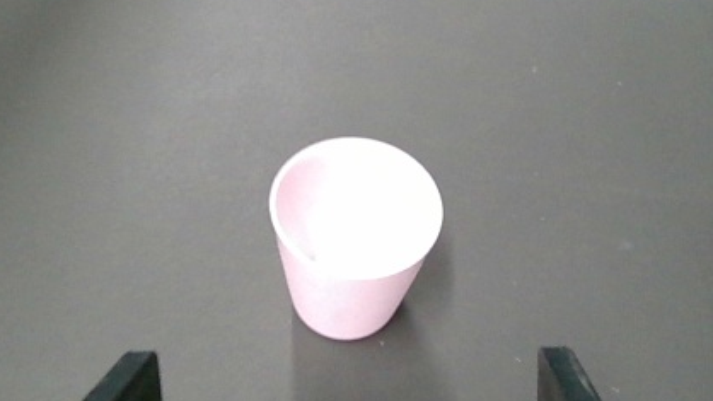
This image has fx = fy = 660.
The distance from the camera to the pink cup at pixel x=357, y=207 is 33.5 centimetres.
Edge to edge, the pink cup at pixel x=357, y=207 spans 7.3 centimetres.
